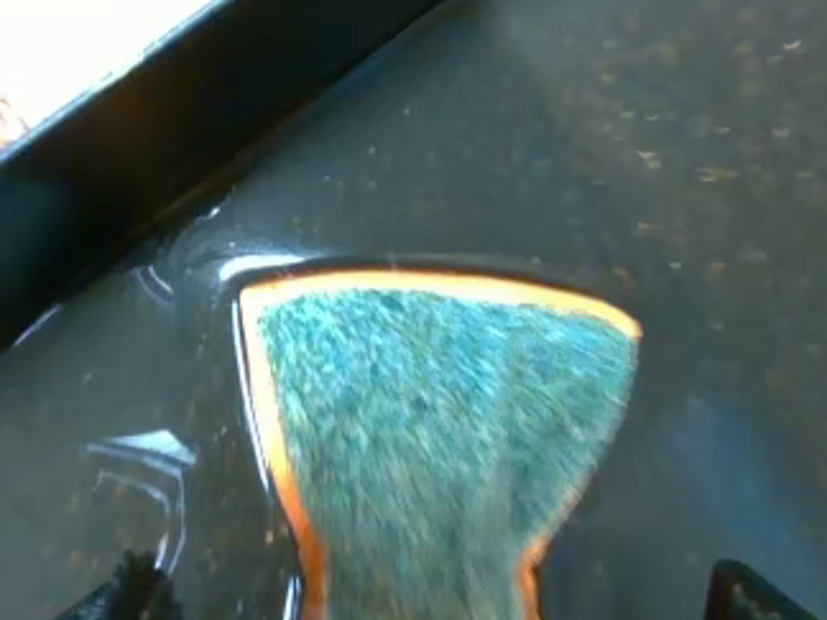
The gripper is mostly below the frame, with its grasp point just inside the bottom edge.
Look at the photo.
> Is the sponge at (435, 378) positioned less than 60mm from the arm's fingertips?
yes
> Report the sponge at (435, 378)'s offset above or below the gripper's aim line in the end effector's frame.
up by 20mm
